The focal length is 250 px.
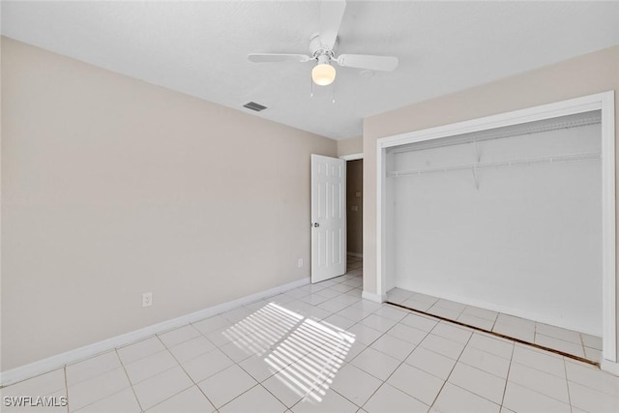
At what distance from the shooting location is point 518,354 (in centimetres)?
217

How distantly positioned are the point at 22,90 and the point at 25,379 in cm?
215

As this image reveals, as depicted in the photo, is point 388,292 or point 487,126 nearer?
point 487,126

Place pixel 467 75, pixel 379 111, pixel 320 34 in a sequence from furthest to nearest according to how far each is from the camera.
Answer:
pixel 379 111
pixel 467 75
pixel 320 34

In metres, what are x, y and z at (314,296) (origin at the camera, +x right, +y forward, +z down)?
(0.08, 3.57, 1.27)

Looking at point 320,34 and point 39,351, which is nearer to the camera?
point 320,34

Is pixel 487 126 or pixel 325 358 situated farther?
pixel 487 126

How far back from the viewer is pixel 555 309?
2652 millimetres

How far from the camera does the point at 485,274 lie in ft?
10.1

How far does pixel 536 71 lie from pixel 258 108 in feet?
9.31

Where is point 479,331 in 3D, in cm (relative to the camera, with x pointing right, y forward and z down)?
(173, 257, 127)

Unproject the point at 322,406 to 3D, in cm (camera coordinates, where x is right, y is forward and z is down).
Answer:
(8, 164, 130)

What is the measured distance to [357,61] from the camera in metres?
1.76

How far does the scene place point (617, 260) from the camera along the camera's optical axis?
1.93 meters

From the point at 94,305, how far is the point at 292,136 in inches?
119

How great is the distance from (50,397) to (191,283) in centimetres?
126

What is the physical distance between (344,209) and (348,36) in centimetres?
310

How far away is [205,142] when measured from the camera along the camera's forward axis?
2924 millimetres

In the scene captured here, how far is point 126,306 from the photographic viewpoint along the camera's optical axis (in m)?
2.36

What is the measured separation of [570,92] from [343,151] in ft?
9.57

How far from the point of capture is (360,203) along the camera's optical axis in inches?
244

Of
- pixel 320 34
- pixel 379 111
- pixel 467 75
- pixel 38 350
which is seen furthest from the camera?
pixel 379 111

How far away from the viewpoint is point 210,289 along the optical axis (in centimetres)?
296
